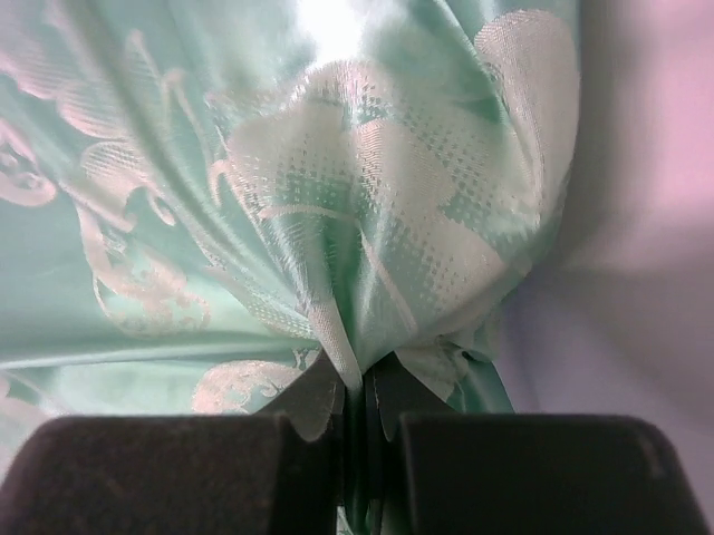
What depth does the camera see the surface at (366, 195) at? 0.108 meters
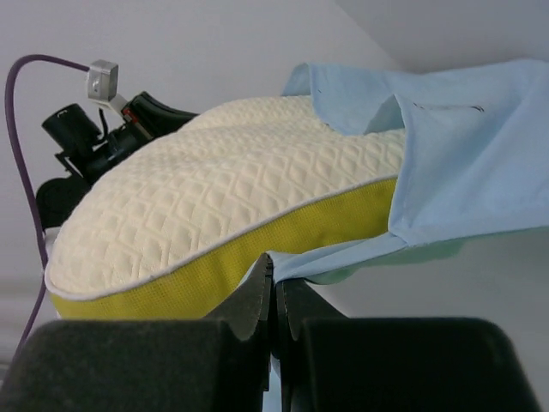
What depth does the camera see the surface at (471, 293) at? 0.468 meters
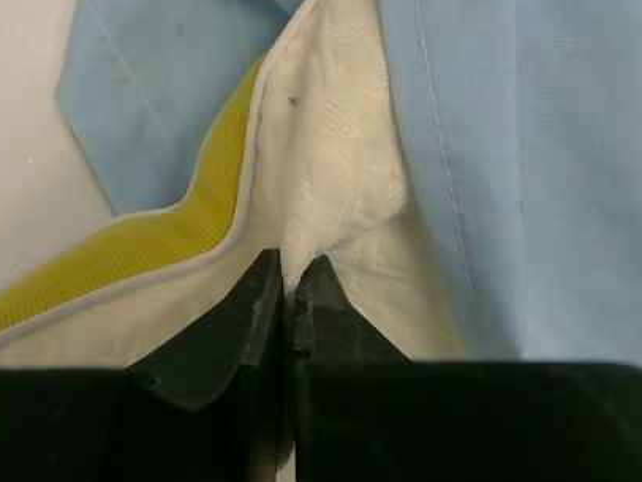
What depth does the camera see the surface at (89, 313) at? 0.152 meters
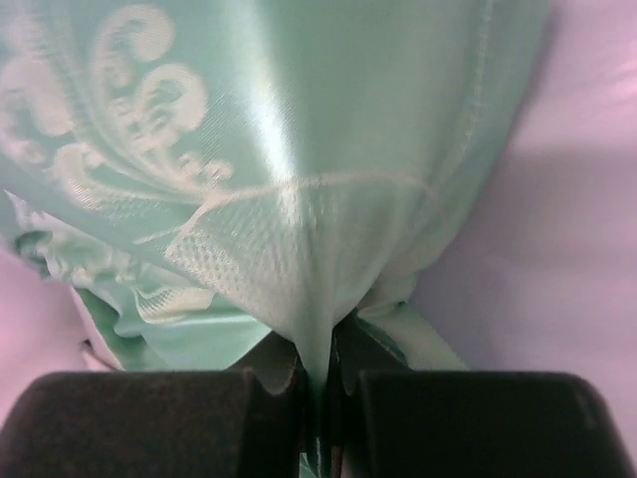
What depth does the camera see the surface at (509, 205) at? 0.153 meters
